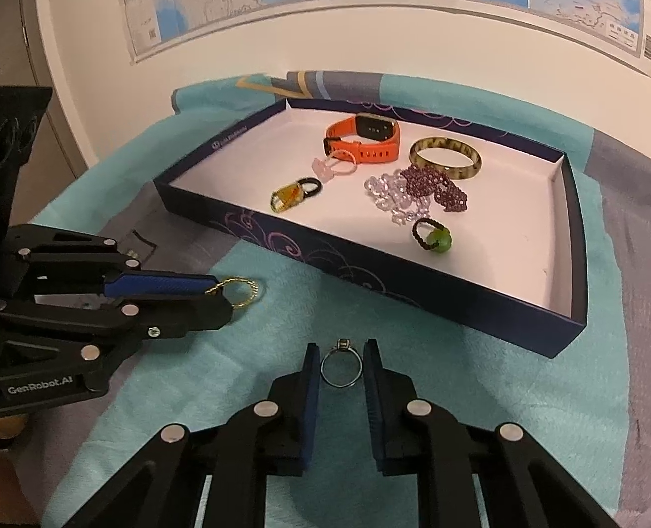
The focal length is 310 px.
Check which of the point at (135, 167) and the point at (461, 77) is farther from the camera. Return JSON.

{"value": "point at (135, 167)"}

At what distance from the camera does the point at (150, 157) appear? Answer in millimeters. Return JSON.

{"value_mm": 340}

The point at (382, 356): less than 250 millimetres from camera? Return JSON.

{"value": true}

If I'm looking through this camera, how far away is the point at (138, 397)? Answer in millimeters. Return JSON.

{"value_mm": 126}

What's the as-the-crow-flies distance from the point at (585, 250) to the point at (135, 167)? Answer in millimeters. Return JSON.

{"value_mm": 453}

